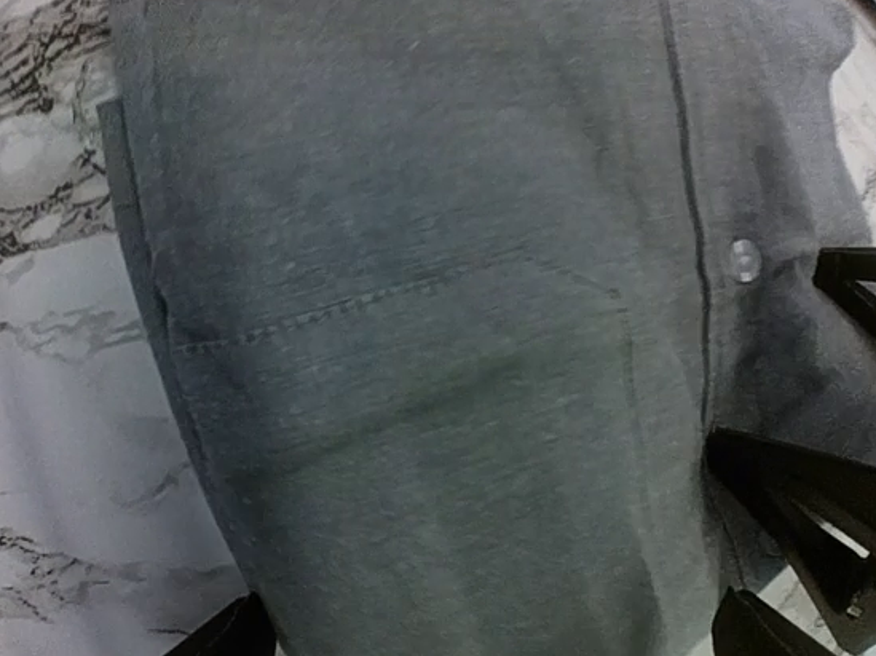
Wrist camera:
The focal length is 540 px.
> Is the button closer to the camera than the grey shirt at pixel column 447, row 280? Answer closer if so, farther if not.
farther
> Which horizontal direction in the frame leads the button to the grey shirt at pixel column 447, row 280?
left
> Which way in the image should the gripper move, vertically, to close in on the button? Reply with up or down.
up
